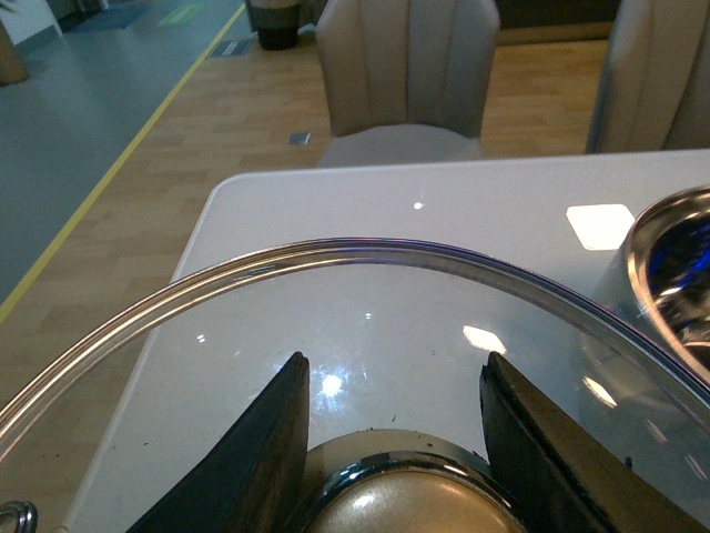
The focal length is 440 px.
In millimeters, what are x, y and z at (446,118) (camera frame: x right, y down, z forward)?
(276, -470, 1323)

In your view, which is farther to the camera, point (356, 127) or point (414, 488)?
point (356, 127)

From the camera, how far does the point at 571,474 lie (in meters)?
0.065

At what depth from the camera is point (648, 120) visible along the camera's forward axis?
3.276 ft

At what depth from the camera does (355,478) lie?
2.65 inches

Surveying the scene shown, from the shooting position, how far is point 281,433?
7.5 cm

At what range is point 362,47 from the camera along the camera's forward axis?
1.238 meters

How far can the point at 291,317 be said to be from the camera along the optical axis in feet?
0.488

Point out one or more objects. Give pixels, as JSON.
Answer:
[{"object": "glass lid", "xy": [366, 312]}]

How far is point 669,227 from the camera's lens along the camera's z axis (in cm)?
29.4

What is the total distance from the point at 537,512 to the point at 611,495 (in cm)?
1.6

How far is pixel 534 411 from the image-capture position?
7.7cm

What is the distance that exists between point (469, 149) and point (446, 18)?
344 millimetres

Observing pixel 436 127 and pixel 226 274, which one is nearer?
pixel 226 274

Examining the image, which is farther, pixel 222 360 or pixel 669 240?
pixel 669 240

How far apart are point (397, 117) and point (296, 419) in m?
1.415

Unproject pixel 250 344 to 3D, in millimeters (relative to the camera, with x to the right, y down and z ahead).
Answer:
(-36, 24, 151)
